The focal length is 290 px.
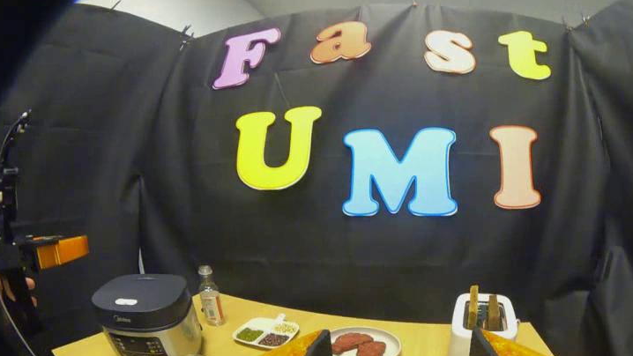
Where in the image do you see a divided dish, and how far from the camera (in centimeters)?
(266, 332), 65.3 centimeters

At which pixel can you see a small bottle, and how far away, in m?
[211,297], 0.705 m

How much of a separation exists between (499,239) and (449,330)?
359 millimetres

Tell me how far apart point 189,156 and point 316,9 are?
2.999 ft

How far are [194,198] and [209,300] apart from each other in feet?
1.643

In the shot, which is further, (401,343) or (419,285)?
(419,285)

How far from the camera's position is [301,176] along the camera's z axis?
949 millimetres

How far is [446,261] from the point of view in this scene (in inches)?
29.98

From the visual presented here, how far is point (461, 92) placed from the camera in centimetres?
82.6

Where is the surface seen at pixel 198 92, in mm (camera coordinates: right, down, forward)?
(-567, -453, 1175)

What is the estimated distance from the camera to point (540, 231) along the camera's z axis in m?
0.664

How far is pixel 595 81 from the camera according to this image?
56.4 cm

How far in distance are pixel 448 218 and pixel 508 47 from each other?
79.3 centimetres

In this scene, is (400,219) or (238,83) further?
(238,83)

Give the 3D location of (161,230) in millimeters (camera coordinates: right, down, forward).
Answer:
(-706, 220, 1102)

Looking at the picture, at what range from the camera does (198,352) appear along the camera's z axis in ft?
1.756

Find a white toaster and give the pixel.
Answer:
(462, 353)

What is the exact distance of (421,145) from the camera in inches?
32.93

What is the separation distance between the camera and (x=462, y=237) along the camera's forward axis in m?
0.754

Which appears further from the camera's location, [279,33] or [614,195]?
[279,33]
